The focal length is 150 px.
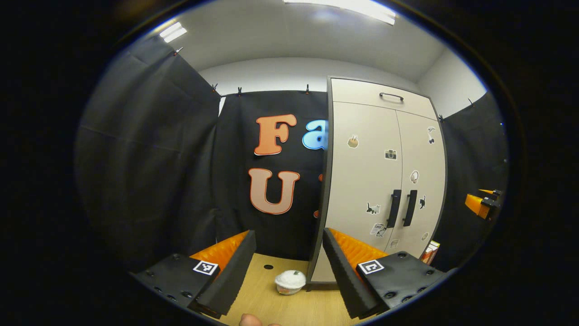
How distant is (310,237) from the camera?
951 mm

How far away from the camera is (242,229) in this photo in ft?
3.298

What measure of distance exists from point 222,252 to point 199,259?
24 millimetres

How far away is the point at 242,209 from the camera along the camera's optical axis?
1.014 m

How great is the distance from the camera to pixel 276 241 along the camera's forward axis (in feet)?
3.201

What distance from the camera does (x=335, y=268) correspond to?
3.39 inches

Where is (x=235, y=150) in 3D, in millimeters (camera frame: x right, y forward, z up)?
(-414, 1065, 124)

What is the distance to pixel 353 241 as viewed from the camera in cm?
10.9

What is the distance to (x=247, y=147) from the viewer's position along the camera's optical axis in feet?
3.485

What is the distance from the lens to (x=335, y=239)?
12.0cm

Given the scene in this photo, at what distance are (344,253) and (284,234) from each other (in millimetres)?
1026

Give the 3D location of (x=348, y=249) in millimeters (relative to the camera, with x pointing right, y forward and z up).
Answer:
(52, 98, -85)

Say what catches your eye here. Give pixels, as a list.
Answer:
- small white round container (289, 281)
- cabinet (380, 181)
